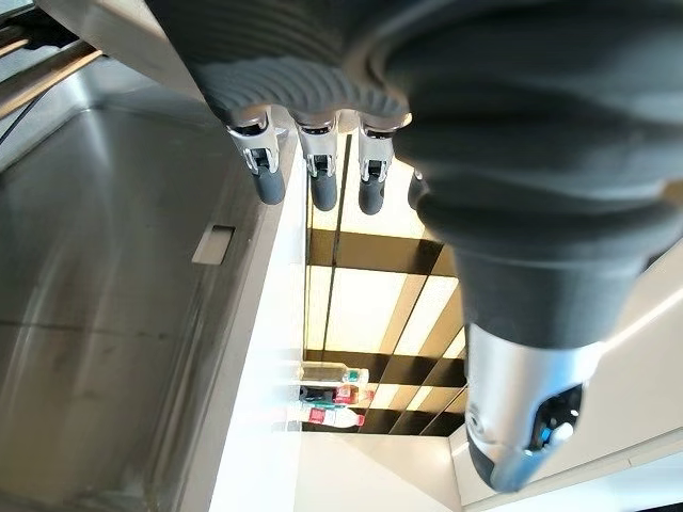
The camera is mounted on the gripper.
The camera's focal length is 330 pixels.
How far into the scene is the surface at (493, 366), counting from the camera? Tell me briefly. The depth is 7.3 cm.
How much larger is the depth of the surface at (326, 402) than that of the surface at (533, 388)? Tell me briefly. 98.5 cm farther.
What distance separates the surface at (245, 360) from the surface at (201, 81)? Tell me briefly. Straight line: 15.7 cm.
Depth to the surface at (245, 360), please. Tell me briefly. Roughly 20.4 cm.
What's the distance from my viewpoint to the surface at (201, 81)? Tell me briefly. About 8.7 cm.
What is the distance between the surface at (493, 366) and the surface at (601, 177), measured point to point? Tell me briefly. About 4.2 cm apart.
